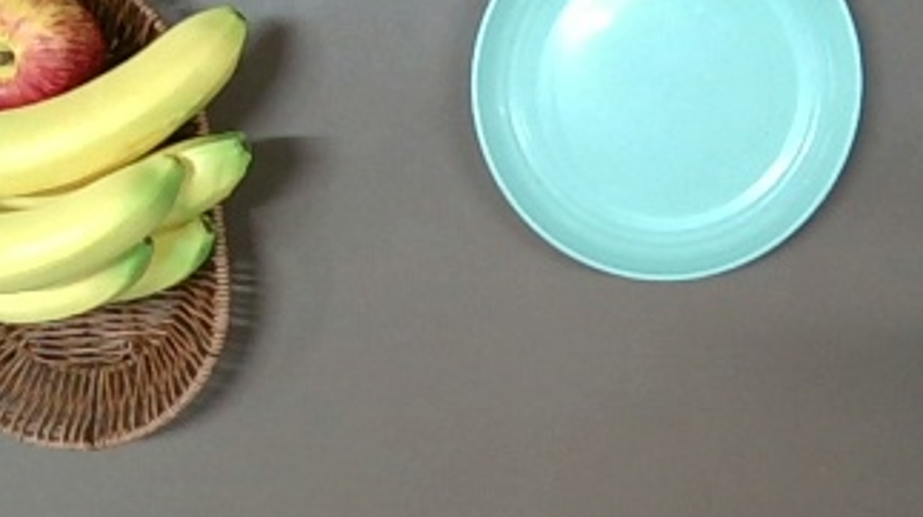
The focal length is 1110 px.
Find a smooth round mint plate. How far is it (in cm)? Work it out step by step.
Pixel: (664, 67)
Edges: (472, 82), (861, 82)
Apparent span = 861 - 472 = 389 px
True span: about 19.8 cm
Distance from the camera = focal length * true span / apparent span = 1110 * 19.8 / 389 = 56.5 cm
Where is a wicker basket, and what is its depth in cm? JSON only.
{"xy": [92, 381], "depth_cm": 64.2}
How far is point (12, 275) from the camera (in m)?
0.527
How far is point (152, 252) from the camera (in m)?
0.563
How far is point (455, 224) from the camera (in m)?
0.614
